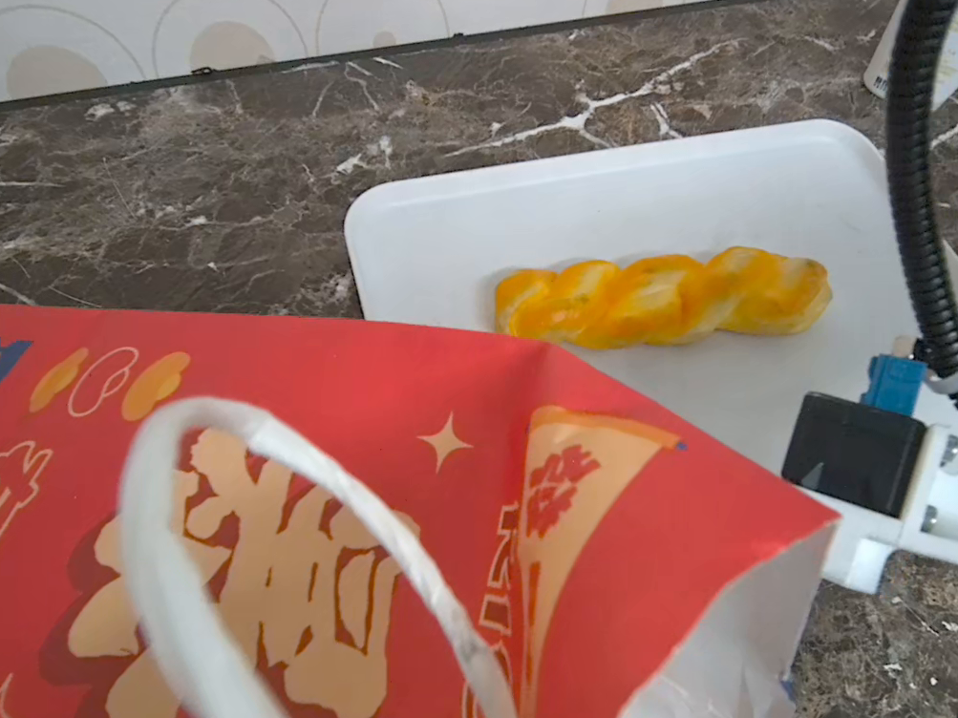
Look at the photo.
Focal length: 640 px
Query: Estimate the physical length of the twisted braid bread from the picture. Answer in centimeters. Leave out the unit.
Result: 19.3
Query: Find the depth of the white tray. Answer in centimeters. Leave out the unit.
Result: 44.9
